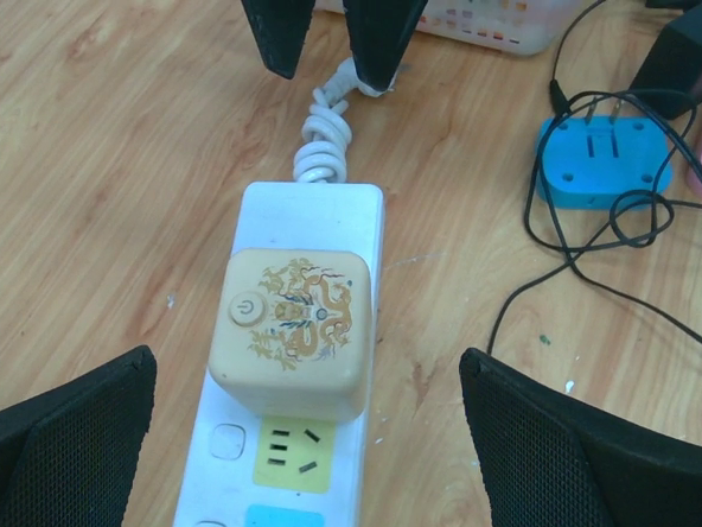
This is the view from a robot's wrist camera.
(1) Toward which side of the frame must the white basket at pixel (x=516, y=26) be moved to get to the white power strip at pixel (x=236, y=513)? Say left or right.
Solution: left
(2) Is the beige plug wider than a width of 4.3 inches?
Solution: no
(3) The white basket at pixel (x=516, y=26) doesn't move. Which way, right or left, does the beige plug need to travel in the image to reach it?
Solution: right
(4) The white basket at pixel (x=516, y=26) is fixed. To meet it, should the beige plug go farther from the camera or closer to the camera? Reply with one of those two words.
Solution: farther
